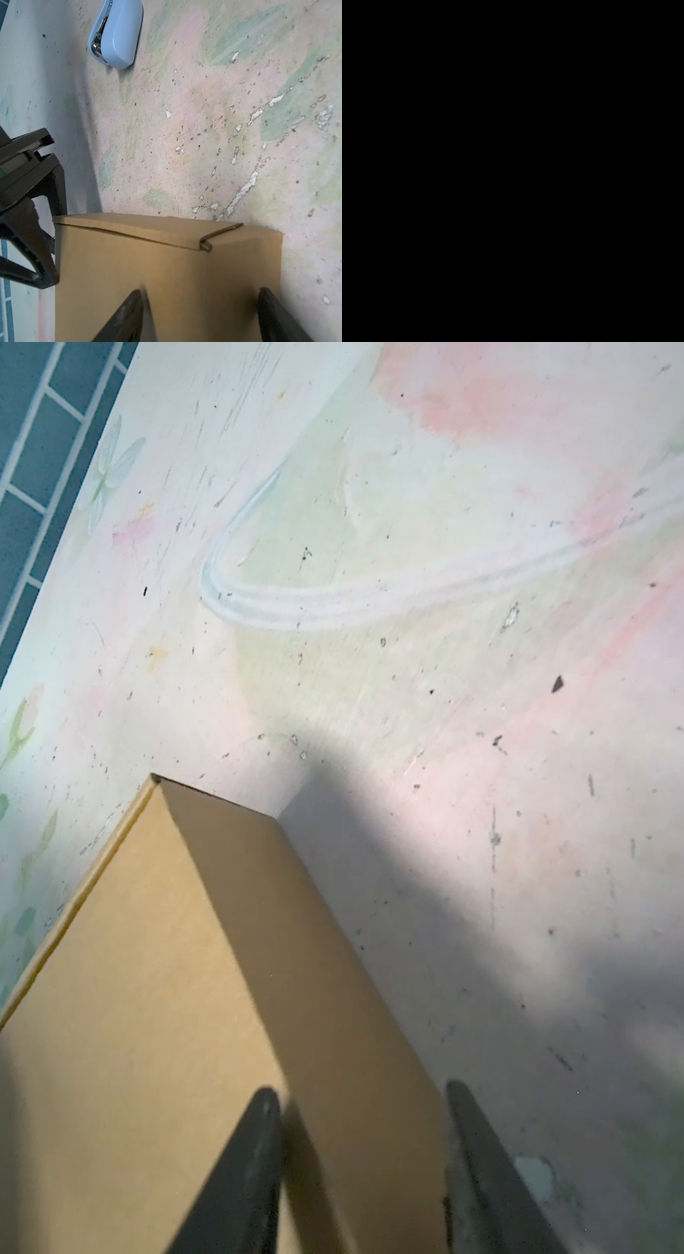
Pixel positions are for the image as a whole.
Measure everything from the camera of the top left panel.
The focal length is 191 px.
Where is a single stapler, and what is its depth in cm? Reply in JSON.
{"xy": [117, 32], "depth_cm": 16.1}
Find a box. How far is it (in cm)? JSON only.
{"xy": [169, 266], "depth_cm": 8.3}
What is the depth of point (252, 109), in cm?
11.8
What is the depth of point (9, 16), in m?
0.414
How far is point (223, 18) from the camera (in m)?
0.130
